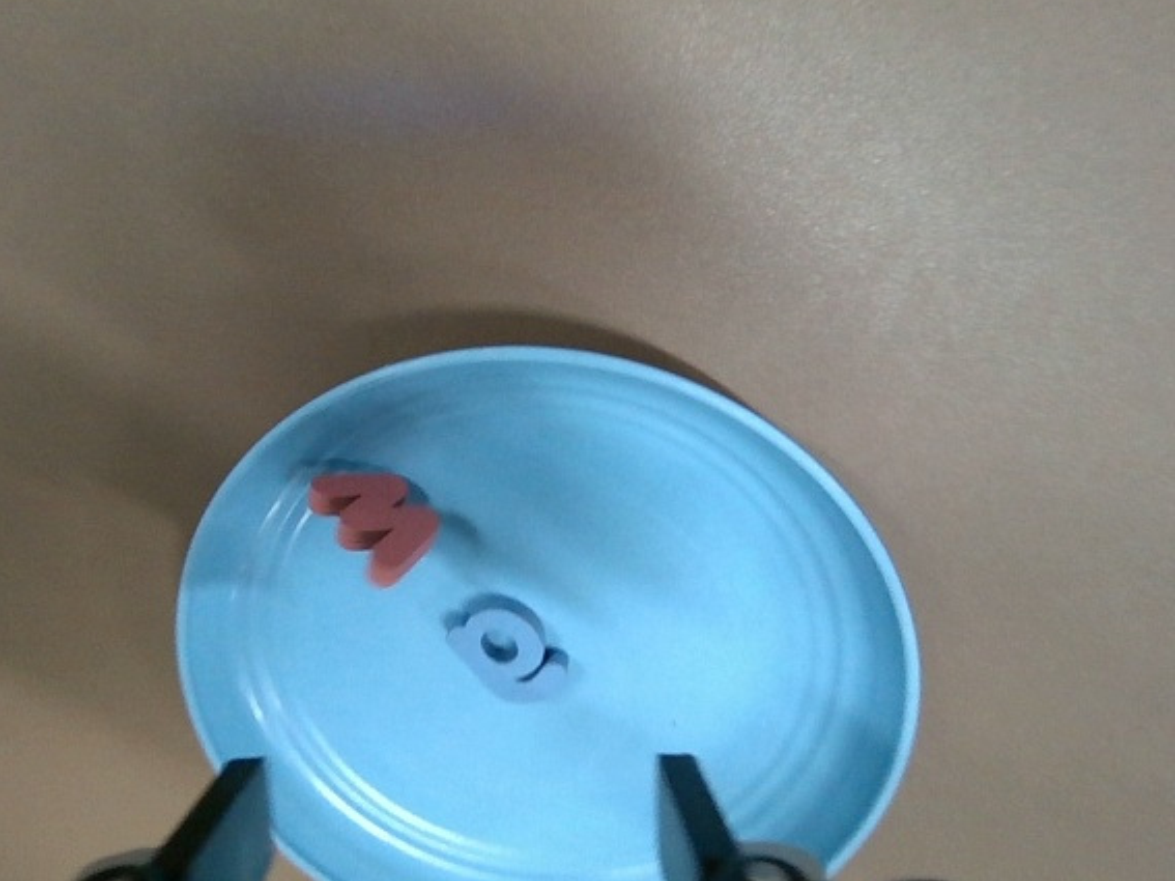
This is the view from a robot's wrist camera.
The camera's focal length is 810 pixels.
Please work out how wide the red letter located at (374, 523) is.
3.2 cm
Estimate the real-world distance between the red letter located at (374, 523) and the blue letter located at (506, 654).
5.4 cm
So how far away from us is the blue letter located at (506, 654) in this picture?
22.5 cm
